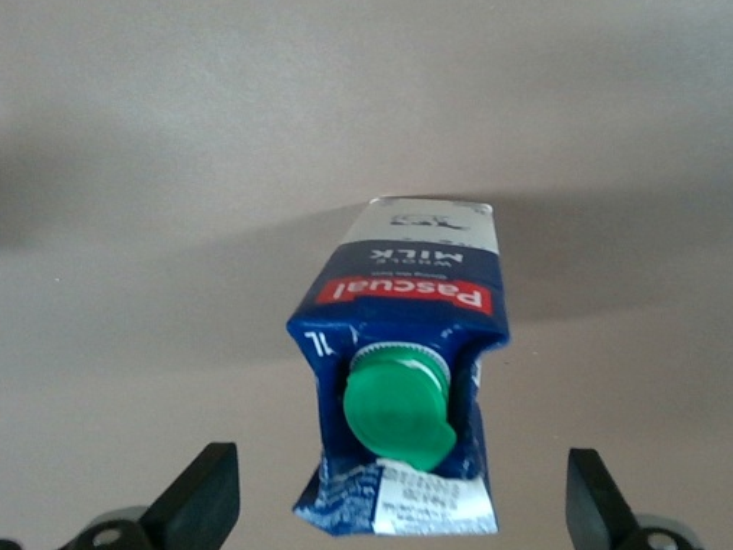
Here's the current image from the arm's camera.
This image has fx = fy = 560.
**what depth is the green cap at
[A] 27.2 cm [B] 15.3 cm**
B

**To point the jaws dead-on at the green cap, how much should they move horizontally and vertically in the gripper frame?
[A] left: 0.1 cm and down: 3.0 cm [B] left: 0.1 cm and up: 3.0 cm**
B

